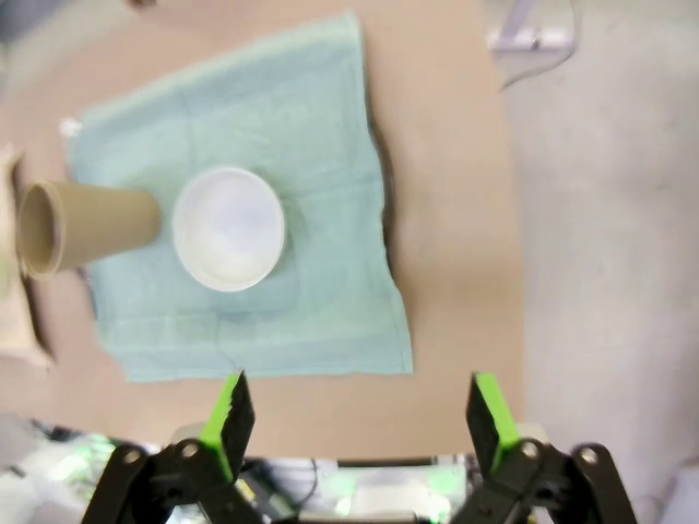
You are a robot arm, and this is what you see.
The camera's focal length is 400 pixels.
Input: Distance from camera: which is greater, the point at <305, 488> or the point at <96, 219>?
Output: The point at <305, 488> is further away.
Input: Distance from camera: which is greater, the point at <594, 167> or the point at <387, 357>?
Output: The point at <594, 167> is further away.
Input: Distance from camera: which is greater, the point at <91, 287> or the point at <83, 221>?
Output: The point at <91, 287> is further away.
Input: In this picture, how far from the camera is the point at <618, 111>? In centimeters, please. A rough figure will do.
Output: I'd estimate 107 centimetres.
